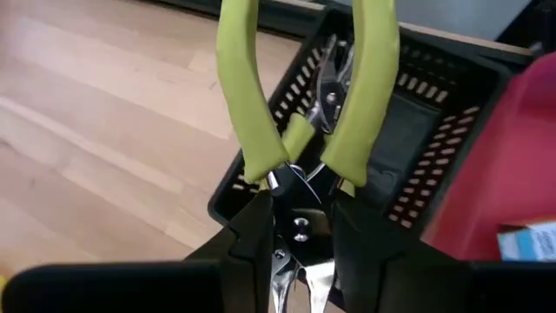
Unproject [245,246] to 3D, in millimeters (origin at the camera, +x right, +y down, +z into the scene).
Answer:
(-7, 21, 63)

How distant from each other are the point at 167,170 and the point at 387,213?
0.602 feet

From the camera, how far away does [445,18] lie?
0.671 ft

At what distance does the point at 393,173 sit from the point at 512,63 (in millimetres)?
107

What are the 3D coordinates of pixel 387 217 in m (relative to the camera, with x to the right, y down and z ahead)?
(0.076, 0.043, 0.193)

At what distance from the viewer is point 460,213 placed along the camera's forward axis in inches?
7.04

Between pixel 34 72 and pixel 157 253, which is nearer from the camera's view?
pixel 157 253

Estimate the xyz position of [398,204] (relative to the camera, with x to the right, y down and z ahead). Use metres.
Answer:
(0.081, 0.034, 0.188)

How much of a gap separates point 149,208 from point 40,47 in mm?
234

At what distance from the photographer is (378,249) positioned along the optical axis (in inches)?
2.54

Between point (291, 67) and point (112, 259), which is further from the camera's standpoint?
point (112, 259)

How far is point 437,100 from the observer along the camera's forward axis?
197mm

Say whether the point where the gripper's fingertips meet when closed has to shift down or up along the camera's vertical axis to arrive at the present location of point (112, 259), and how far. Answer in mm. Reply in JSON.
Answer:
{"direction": "down", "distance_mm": 75}

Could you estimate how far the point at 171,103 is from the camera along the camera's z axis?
0.259 meters

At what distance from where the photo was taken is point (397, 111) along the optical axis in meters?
0.208

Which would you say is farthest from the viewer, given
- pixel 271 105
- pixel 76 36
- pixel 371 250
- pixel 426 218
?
pixel 76 36

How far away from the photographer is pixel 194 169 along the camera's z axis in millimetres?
243

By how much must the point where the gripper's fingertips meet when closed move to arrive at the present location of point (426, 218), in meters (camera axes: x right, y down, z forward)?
(0.069, 0.015, 0.039)

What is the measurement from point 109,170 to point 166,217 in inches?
3.00

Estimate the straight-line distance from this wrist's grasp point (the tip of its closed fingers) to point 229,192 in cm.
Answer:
8.2

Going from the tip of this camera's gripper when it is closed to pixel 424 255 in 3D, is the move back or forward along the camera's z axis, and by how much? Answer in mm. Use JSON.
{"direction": "back", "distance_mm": 48}

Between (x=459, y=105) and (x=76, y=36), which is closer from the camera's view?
(x=459, y=105)

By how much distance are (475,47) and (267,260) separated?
21.2 centimetres

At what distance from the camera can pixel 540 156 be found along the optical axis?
0.182 metres

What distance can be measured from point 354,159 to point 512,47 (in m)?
0.181

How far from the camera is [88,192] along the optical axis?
266 millimetres

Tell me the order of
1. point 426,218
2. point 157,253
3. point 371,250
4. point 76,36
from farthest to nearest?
point 76,36 → point 157,253 → point 426,218 → point 371,250
